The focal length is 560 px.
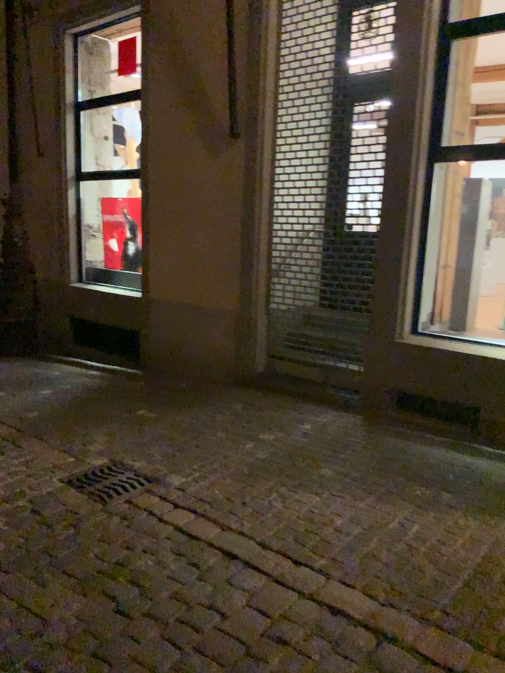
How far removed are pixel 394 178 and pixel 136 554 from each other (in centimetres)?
312

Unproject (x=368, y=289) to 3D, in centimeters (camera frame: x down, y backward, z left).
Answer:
(-33, -457, -96)

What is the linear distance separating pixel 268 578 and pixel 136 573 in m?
0.57

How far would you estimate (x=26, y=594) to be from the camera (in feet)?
7.38

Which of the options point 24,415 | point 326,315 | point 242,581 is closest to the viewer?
point 242,581

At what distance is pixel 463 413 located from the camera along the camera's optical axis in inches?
160

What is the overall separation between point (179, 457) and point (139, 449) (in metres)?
0.33

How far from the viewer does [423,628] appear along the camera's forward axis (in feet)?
6.79

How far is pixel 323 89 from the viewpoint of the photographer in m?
4.66

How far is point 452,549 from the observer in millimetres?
2564

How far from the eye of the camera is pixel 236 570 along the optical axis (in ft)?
8.03

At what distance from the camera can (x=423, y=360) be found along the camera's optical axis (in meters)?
4.14

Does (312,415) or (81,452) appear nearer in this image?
(81,452)

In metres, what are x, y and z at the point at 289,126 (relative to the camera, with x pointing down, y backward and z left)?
(-1.78, -4.89, -0.33)

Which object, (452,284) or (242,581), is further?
(452,284)

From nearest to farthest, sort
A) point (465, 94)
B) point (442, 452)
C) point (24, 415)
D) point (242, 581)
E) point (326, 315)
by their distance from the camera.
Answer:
point (242, 581), point (442, 452), point (465, 94), point (24, 415), point (326, 315)

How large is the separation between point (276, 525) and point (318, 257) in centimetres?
268

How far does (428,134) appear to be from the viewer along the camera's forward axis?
4121 mm

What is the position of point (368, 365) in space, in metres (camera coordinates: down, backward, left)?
(0.29, -4.41, -0.92)

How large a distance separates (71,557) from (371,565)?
1.35 m

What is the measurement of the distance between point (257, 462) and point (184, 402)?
1389 mm

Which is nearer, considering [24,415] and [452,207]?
[452,207]

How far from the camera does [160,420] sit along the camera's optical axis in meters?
4.36
